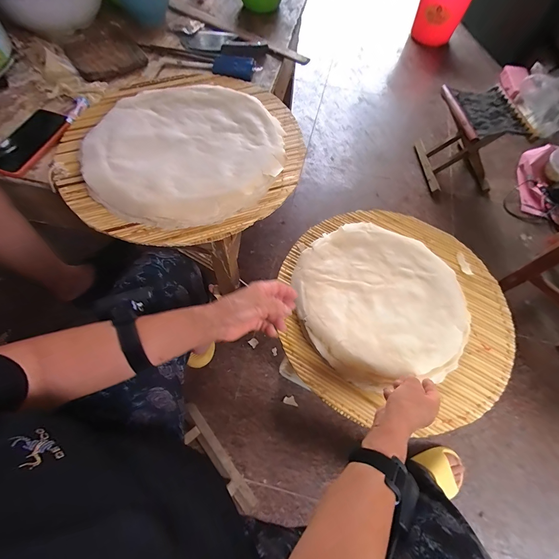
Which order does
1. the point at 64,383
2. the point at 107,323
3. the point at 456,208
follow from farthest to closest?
the point at 456,208 → the point at 107,323 → the point at 64,383

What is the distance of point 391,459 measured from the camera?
36.0cm

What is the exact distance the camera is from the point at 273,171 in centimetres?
51.0

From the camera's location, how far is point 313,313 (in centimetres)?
58.6

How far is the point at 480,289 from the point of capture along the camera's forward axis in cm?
65.7

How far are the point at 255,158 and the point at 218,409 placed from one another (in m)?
0.66

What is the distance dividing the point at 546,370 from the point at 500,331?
49.1cm

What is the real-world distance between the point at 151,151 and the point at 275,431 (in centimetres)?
74.2

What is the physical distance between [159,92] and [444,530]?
87.7 cm

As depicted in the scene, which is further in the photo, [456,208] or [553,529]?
[456,208]

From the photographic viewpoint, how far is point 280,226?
46.02 inches

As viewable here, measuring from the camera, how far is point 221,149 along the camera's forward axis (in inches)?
20.86

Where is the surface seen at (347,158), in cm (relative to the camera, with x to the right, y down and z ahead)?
(31.5, -56.2, 133.1)

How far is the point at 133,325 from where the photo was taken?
358 millimetres

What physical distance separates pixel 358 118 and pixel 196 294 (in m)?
1.44

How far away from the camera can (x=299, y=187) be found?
1.23 meters

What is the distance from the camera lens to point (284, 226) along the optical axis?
3.851ft

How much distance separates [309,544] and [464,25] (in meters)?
2.76

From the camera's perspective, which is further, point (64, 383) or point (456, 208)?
point (456, 208)

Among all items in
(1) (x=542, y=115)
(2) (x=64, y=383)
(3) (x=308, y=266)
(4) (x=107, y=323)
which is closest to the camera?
(2) (x=64, y=383)

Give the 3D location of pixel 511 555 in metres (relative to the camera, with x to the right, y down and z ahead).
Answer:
(0.553, 0.659, 0.686)

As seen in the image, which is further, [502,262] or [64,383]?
[502,262]

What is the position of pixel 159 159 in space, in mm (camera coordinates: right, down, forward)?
(-219, -218, 522)
